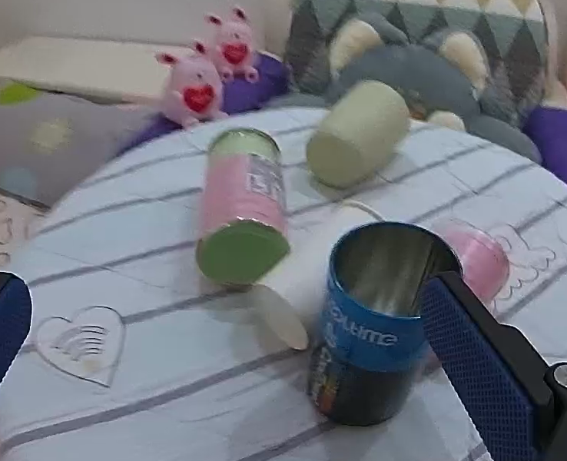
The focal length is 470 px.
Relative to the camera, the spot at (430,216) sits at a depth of 0.42 meters.
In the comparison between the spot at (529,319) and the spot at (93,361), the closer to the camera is the spot at (93,361).
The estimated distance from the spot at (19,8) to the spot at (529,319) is 1.94 meters.
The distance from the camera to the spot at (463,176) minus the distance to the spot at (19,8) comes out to -1.04 meters.
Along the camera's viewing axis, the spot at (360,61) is 0.98 meters out.
